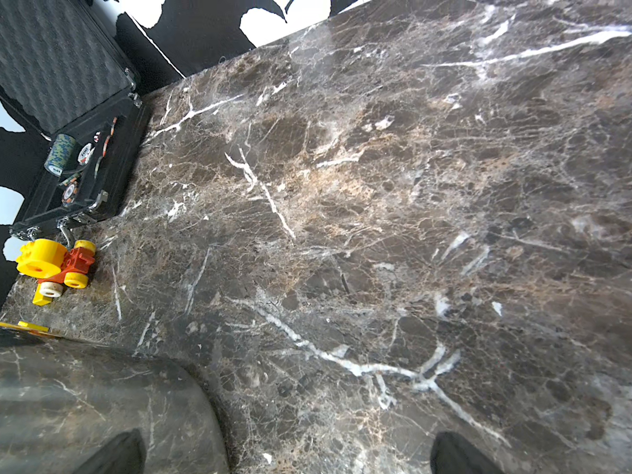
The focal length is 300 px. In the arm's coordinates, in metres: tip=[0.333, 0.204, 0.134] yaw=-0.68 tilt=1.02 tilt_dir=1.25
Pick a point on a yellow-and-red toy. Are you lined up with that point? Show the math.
Yellow-and-red toy: pixel (58, 265)
Where the gripper would land, going straight down: (379, 438)
Gap right in the image ~ -0.394 m
Gap up in the image ~ 0.190 m
Image right, in the arm's axes = (cos(yaw), sin(yaw)) = (cos(-0.68), sin(-0.68)) = (0.778, -0.629)
Image up, in the arm's axes = (-sin(yaw), cos(yaw)) = (0.629, 0.778)
Move = gap right * image right + gap up * image up = -0.394 * (0.778, -0.629) + 0.190 * (0.629, 0.778) = (-0.187, 0.396) m
New position = tip + move = (0.333, 0.204) + (-0.187, 0.396) = (0.146, 0.600) m
Distance to move = sqrt((-0.187)**2 + 0.396**2) = 0.438 m
Lined up (within 0.02 m)? 0.438 >= 0.02, so no
